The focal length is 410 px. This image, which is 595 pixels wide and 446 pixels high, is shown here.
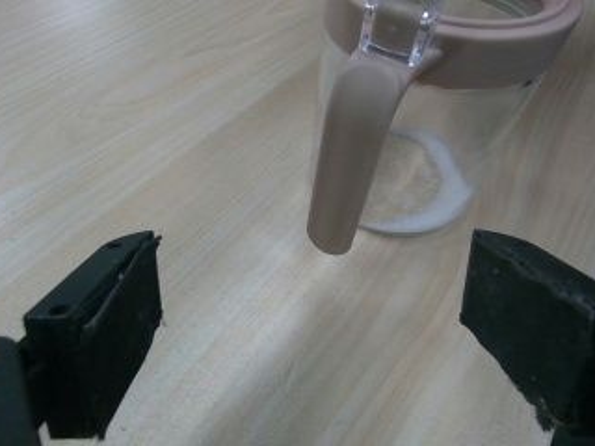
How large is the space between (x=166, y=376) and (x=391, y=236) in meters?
0.110

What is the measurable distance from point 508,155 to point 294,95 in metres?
0.126

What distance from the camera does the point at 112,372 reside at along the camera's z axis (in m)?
0.071

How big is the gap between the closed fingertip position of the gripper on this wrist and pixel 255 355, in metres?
0.056

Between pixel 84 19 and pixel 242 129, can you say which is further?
pixel 84 19

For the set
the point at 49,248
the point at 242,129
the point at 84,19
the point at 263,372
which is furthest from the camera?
the point at 84,19

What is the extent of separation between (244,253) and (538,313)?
0.119 m

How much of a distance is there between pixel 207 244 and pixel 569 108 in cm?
23.8

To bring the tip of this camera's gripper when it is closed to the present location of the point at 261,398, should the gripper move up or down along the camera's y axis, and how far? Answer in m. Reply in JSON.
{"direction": "down", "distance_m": 0.053}

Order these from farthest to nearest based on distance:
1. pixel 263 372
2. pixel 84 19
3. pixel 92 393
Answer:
pixel 84 19 → pixel 263 372 → pixel 92 393

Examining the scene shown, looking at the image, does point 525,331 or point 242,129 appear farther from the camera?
point 242,129

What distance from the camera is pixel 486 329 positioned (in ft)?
0.297

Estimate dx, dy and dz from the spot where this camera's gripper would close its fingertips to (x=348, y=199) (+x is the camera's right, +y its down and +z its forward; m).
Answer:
(0.011, -0.015, 0.012)

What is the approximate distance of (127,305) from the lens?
0.253 feet

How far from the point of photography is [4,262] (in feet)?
0.530

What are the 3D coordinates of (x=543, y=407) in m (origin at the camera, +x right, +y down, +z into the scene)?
(0.045, 0.034, 0.075)

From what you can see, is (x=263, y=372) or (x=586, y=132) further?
(x=586, y=132)

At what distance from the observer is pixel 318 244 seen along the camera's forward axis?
0.145 m

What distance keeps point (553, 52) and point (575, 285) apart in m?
0.082

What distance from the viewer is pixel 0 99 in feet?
0.748

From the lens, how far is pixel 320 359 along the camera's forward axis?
0.147 meters

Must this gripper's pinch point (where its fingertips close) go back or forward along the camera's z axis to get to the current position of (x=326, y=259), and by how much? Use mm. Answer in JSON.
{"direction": "forward", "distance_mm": 61}

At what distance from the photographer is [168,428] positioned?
0.129m

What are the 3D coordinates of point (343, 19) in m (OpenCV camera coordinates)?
(0.014, -0.063, 0.126)

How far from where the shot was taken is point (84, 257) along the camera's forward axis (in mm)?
167

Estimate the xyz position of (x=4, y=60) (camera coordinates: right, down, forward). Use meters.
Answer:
(-0.191, -0.106, 0.253)

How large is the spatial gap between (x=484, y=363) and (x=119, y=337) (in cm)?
13.1
